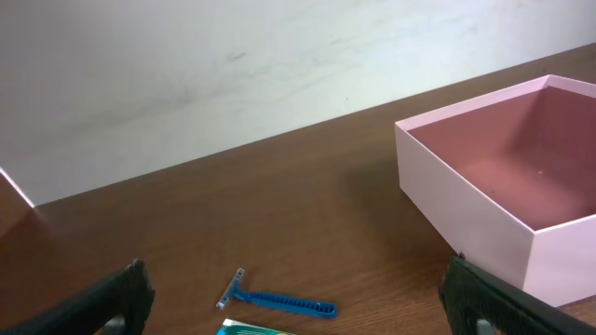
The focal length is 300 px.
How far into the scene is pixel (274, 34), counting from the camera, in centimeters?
54.4cm
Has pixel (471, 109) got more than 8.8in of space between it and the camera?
yep
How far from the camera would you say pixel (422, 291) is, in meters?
0.264m
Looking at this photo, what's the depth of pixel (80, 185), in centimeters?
64.4cm
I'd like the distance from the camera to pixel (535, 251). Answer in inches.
7.8in
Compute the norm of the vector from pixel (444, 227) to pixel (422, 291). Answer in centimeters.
6.9cm
